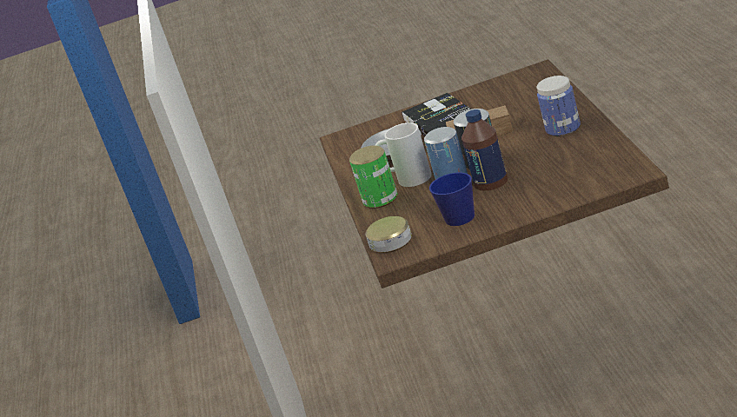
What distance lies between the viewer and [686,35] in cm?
462.9

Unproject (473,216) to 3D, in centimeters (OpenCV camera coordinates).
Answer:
(20.1, 1.6, 246.1)

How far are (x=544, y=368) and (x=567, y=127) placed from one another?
741 mm

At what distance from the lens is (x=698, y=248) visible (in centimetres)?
340.1

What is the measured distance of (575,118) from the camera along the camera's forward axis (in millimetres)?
2652

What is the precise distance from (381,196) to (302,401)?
0.870 meters

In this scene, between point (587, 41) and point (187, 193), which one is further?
point (587, 41)

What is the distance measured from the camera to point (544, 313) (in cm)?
334.0

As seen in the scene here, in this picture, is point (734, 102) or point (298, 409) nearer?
point (298, 409)

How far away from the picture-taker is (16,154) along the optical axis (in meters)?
5.491

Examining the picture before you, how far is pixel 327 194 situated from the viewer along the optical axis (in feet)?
14.147

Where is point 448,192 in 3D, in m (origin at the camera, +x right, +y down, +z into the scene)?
(0.154, -0.031, 2.487)

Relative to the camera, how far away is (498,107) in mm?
2875

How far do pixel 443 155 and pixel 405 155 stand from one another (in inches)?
4.50

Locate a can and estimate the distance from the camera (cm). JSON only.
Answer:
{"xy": [444, 152], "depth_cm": 252.8}

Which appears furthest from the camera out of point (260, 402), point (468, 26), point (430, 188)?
point (468, 26)

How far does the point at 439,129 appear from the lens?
100.84 inches

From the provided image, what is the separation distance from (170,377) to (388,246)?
4.436ft

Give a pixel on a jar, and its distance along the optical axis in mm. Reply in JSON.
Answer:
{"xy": [558, 106], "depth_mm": 2625}
